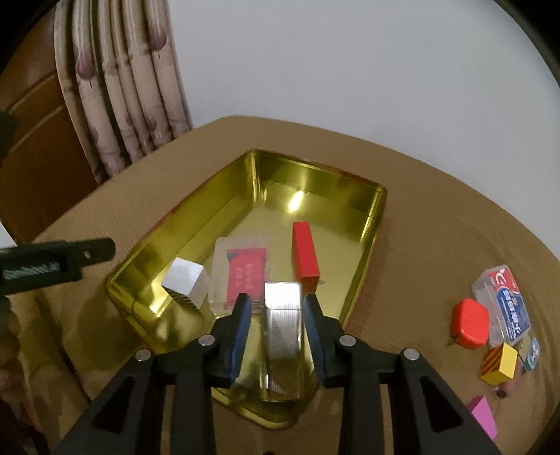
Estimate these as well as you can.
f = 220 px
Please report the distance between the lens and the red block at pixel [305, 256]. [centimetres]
That's 16.8 cm.

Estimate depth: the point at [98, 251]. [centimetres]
It's about 12.7 cm away.

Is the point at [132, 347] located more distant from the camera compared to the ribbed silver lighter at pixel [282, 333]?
yes

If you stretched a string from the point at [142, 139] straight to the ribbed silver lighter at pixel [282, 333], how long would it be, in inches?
About 35.2 in apart.

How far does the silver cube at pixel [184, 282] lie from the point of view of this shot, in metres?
0.177 m, roughly.

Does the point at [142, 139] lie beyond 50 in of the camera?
no

